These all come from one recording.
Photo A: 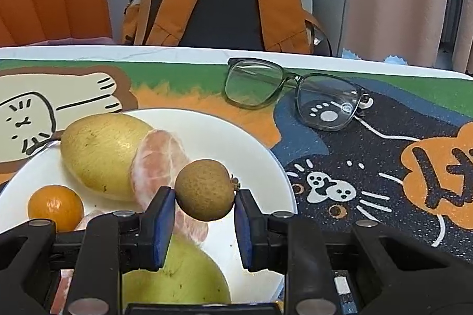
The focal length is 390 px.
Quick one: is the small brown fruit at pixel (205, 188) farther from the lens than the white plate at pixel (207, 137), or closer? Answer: closer
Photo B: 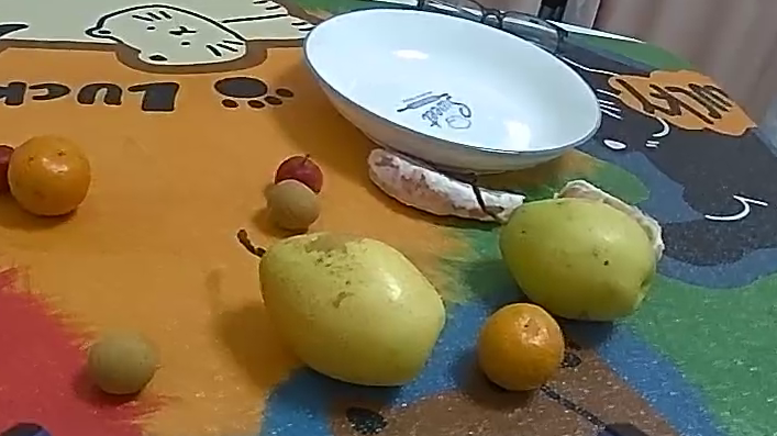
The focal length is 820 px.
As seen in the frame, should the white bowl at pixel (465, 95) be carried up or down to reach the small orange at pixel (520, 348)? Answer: down
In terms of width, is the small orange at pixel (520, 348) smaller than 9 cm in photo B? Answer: yes
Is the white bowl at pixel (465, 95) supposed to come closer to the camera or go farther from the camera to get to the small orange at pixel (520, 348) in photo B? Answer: closer
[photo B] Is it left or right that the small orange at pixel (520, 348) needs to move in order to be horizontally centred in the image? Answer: left
